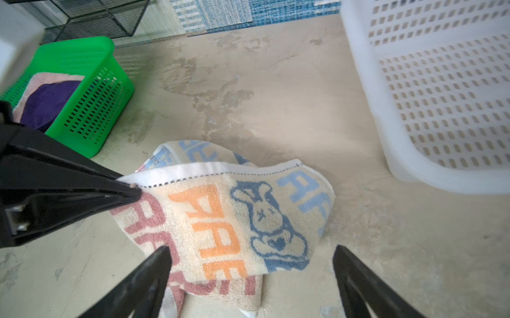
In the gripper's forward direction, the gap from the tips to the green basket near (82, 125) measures twenty-seven centimetres.
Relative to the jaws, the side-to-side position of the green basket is thirty-one centimetres to the left.
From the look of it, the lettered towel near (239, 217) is sixteen centimetres from the camera.
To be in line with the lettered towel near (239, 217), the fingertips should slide one centimetre to the left.
